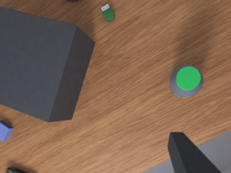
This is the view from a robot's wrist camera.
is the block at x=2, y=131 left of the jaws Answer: yes
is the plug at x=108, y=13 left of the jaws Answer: no
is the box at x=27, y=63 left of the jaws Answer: yes
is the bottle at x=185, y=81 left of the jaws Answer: no
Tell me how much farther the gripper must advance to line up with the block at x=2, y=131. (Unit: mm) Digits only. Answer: 299
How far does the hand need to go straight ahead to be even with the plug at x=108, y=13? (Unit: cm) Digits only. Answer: 38.6
